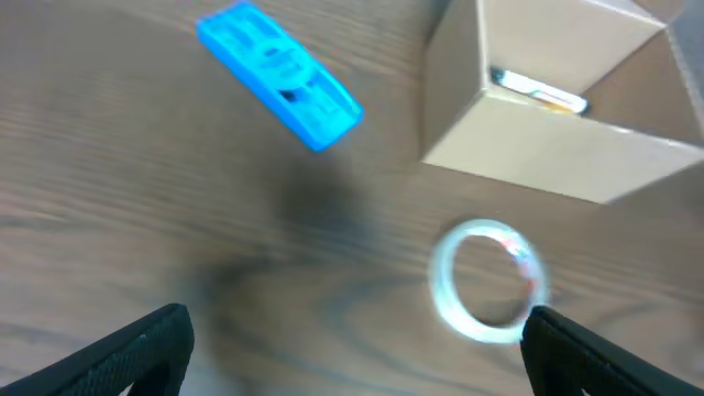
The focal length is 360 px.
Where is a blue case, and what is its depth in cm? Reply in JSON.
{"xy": [260, 53], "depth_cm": 28.0}
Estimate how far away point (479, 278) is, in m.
0.281
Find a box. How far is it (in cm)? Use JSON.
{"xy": [595, 47], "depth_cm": 33.8}
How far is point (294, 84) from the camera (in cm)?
27.8
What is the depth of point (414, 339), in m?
0.251
